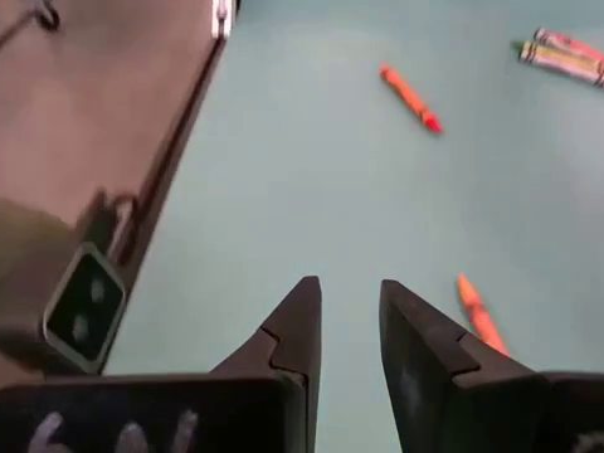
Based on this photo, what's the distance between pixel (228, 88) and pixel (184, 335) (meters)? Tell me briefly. Approximately 0.215 metres.
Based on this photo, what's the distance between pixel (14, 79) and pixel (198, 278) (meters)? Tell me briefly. Approximately 2.214 metres.
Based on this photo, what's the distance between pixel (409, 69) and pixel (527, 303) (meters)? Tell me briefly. Approximately 0.231 metres.
